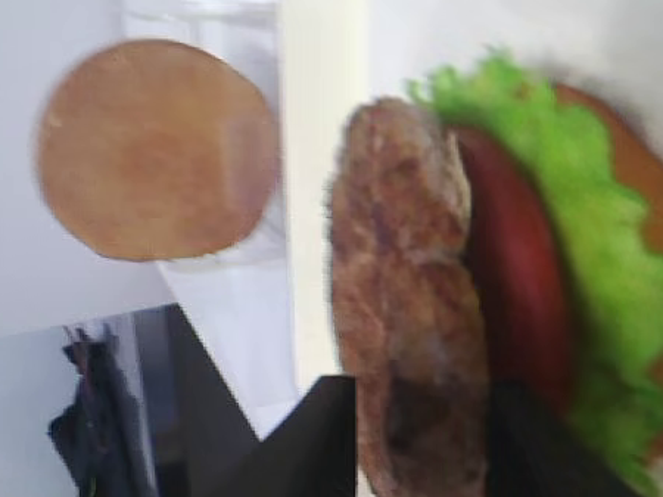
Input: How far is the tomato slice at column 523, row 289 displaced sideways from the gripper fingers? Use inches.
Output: Roughly 0.7 inches right for the tomato slice at column 523, row 289.
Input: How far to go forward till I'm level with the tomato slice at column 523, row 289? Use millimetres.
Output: About 12 millimetres along the axis.
